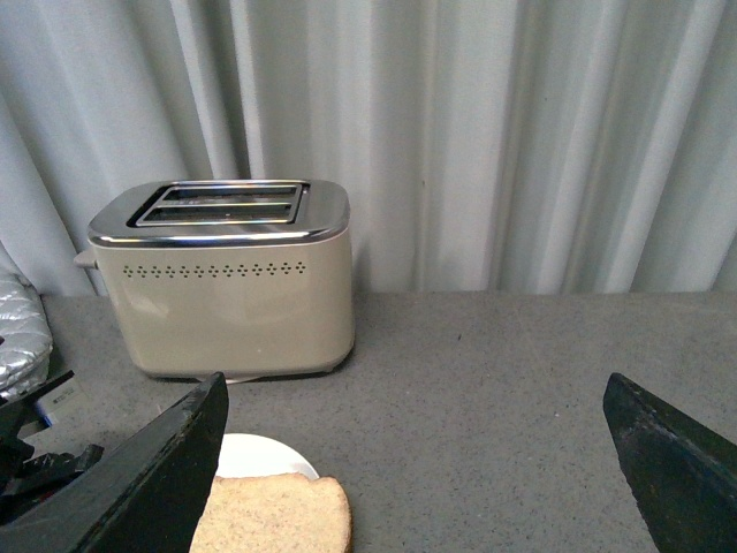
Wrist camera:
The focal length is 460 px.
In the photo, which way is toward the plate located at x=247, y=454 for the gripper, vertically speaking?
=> Down.
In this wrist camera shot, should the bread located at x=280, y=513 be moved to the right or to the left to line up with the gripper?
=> Right.
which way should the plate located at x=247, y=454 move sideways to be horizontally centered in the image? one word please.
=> Right.
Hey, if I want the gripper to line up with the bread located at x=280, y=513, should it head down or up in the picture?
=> Down.
